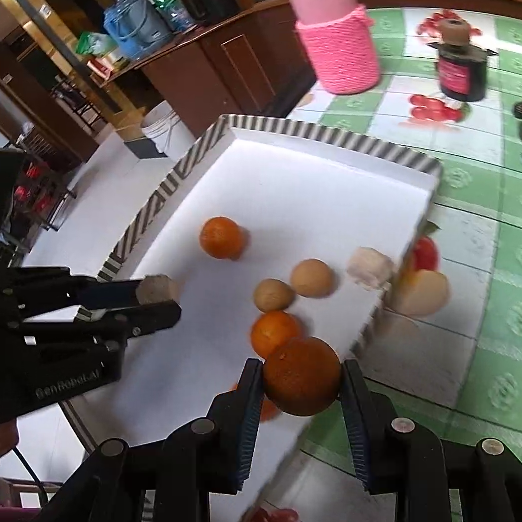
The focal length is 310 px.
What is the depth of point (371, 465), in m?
0.06
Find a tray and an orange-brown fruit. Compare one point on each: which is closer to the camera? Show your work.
Tray: at (306, 197), depth: about 24.5 cm
Orange-brown fruit: at (304, 369), depth: about 10.3 cm
Comparison: 10.3 < 24.5
Closer: orange-brown fruit
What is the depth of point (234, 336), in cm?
21.6
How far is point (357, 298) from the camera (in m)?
0.20
